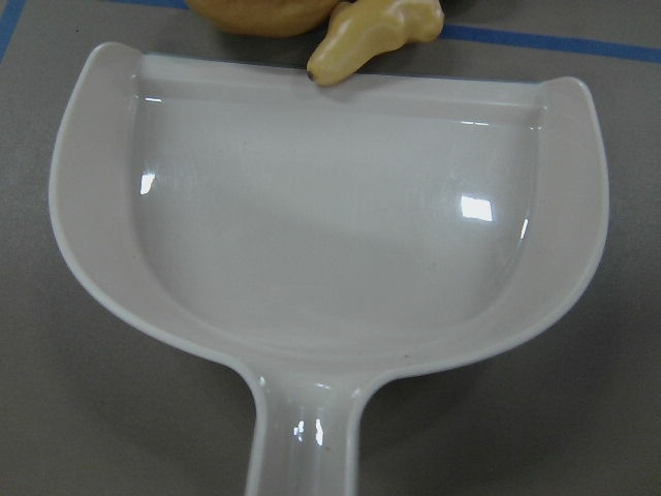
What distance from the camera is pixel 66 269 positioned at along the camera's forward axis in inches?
8.70

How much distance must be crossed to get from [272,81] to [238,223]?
8.1 cm

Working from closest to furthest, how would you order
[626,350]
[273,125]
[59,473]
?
[59,473] < [626,350] < [273,125]

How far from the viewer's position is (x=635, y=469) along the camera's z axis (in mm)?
197

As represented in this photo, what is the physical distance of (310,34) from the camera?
10.44 inches

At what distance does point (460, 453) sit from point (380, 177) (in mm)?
129

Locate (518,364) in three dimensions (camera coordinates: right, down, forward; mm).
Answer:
(82, 50, 211)

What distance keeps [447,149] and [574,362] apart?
0.380 feet

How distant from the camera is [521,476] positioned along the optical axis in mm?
196

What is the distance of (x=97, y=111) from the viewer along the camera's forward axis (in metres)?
0.23

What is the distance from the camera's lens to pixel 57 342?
0.687 feet

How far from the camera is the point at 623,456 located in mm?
199

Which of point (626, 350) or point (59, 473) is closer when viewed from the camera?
point (59, 473)

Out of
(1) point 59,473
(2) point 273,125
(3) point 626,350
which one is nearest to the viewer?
(1) point 59,473

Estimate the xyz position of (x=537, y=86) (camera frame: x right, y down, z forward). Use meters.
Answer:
(0.109, -0.087, 0.254)

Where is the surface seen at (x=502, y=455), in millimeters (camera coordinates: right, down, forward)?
(71, 84, 198)

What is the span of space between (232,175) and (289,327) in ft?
0.26

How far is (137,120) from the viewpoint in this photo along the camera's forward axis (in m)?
0.24

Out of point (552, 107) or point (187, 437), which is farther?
point (552, 107)

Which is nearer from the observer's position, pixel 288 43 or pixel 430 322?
pixel 430 322

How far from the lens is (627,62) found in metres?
0.26

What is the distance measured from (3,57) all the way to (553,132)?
0.29 m
